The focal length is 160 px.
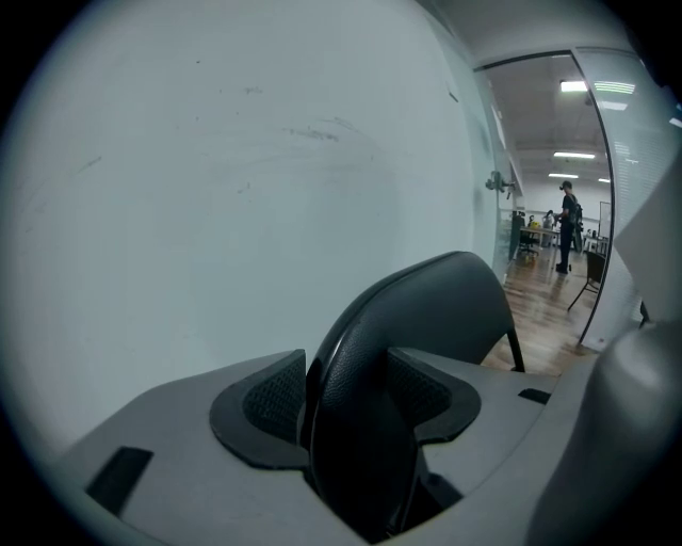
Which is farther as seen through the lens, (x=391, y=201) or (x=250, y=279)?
(x=391, y=201)

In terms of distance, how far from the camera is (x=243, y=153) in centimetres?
17.8

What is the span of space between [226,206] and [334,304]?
0.805ft

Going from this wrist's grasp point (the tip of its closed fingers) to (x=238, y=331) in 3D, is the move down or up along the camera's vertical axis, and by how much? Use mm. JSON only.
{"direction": "down", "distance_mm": 41}

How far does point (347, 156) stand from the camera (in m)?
0.261

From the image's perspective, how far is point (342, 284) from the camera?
1.024ft

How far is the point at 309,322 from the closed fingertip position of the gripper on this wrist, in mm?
199

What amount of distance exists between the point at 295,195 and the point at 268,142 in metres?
0.095

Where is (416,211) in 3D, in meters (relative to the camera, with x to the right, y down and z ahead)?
(0.187, -0.160, 0.384)

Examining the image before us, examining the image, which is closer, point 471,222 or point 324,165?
point 324,165

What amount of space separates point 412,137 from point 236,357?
0.636 m

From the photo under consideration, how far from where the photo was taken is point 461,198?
523 mm

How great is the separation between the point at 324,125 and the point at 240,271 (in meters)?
0.284

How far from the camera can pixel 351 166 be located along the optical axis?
10.60 inches

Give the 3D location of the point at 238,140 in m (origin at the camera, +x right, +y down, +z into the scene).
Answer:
(-0.153, -0.192, 0.168)

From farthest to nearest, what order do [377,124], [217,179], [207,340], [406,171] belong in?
[406,171] > [377,124] > [207,340] > [217,179]

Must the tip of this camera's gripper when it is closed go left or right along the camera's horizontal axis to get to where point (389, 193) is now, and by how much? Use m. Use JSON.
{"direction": "right", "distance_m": 0.092}

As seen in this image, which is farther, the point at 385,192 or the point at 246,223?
the point at 385,192

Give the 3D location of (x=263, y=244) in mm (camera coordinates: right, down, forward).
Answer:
(-120, -42, 225)

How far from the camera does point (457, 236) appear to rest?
1.794 feet

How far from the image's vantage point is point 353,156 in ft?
0.872

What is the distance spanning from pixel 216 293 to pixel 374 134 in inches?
16.43

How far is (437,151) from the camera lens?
1.299 ft

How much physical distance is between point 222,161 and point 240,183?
44mm

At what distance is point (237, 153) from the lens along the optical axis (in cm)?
17.3

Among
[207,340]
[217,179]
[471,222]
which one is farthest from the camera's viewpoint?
[471,222]

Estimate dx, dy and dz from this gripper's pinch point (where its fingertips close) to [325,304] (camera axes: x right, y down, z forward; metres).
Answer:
(-0.044, 0.006, 0.192)
